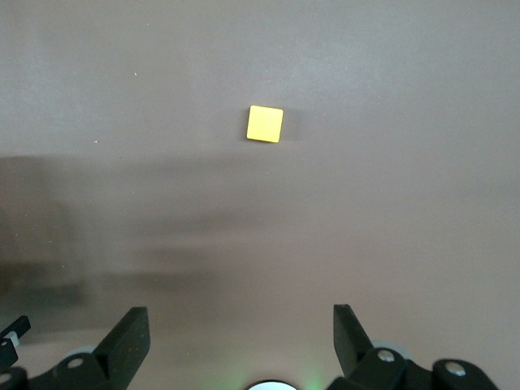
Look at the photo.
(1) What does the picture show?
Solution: A small yellow block sits on a plain grey surface, with the black fingers of a gripper at the bottom edge.
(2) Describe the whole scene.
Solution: A smooth grey surface fills the view, with a single small yellow block in the upper middle. Black gripper fingers reach in from the bottom left and bottom right, with a bright white rounded shape between them at the edge. A dark, blurry reflection or shadow lies on the left side of the surface.
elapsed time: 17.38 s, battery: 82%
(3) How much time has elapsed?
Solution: 17.38 s
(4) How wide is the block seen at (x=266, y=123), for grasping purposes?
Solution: 5.2 cm
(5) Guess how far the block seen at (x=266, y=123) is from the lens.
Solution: 49.1 cm
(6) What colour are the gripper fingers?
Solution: Black
